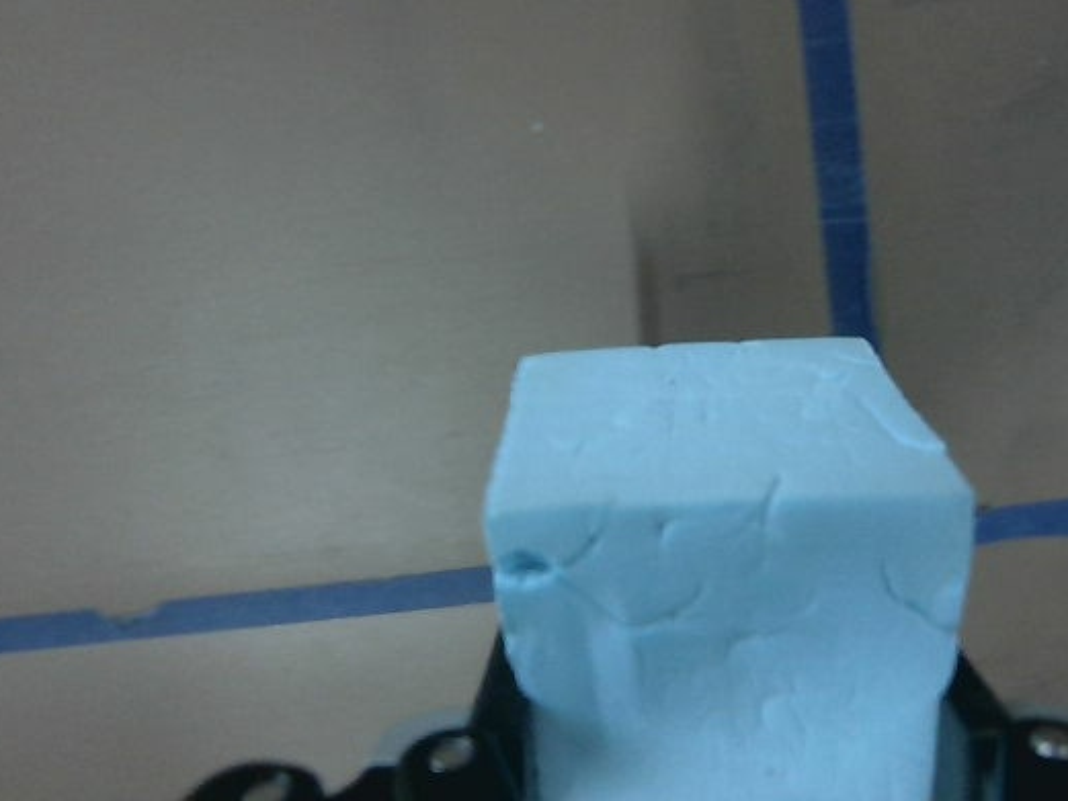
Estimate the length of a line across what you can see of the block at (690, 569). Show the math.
Actual size ≈ 5.7 cm
Edge pixels: (495, 569), (968, 569)
Size in pixels = 968 - 495 = 473 px
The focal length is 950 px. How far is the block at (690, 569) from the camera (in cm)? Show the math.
Distance from the camera = focal length · actual size / size in pixels = 950 · 5.7 / 473 = 11.4 cm
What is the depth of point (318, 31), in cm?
19.3
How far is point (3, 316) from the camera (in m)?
0.212
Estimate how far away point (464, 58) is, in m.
0.194
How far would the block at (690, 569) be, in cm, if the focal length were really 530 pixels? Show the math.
Distance from the camera = focal length · actual size / size in pixels = 530 · 5.7 / 473 = 6.4 cm
